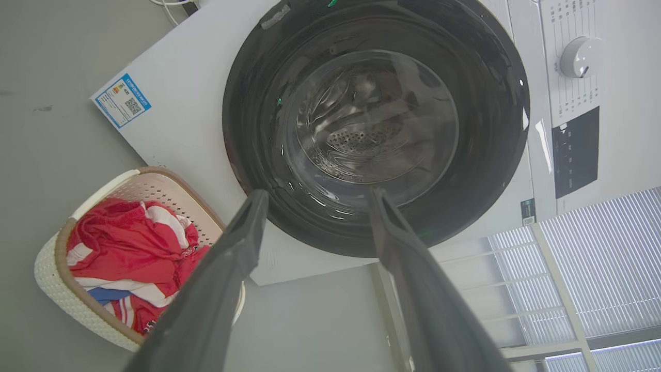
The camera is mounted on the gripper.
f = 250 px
**Question:** What's the camera's distance to the door near (247, 128) (mm)? Reply in plain English.
**Answer:** 437 mm from the camera.

**Question:** What's the camera's distance to the spot at (133, 306) (mm)? Reply in plain English.
**Answer:** 423 mm from the camera.

**Question:** What's the camera's distance to the spot at (227, 57) (mm)? Reply in plain English.
**Answer:** 411 mm from the camera.

**Question:** What's the camera's distance to the spot at (234, 174) (mm)? Reply in plain English.
**Answer:** 532 mm from the camera.

**Question:** What's the camera's distance to the spot at (110, 335) (mm)? Reply in plain English.
**Answer:** 348 mm from the camera.

**Question:** What's the camera's distance to the spot at (206, 87) (mm)? Reply in plain English.
**Answer:** 443 mm from the camera.

**Question:** How long would a straight line from the spot at (227, 57) to the door near (247, 128) be (mm)? Reply in plain English.
**Answer:** approx 119 mm

